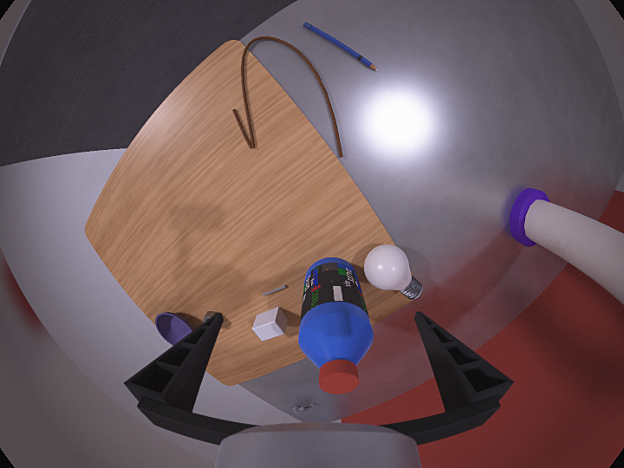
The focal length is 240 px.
[request] Lateral shift needed to align the end effector with the bottle at (x=334, y=324) in cm? Tell me briefly.
[reply] 1.4 cm right.
[request] wrist view, fingers at the bolt at (x=298, y=408), up or down? Tell me briefly.
[reply] Down, as the camera sees it.
[request] How far away along the pointing direction is the bottle at (x=334, y=324) from the gripper fingertips in cm? Tell me briefly.
[reply] About 4.8 cm, forward only.
[request] Where along the depth axis is the bolt at (x=298, y=408), counting from the camera in cm? Tell me briefly.
[reply] Around 39.9 cm.
[request] What's the z-distance of the surface at (x=333, y=159) from the camera in cm? Tell me briefly.
[reply] Depth: 25.0 cm.
[request] My fingers vs the bolt at (x=298, y=408): how far apart, left to right in cm? Tell me briefly.
[reply] For the bolt at (x=298, y=408): 3.5 cm left.
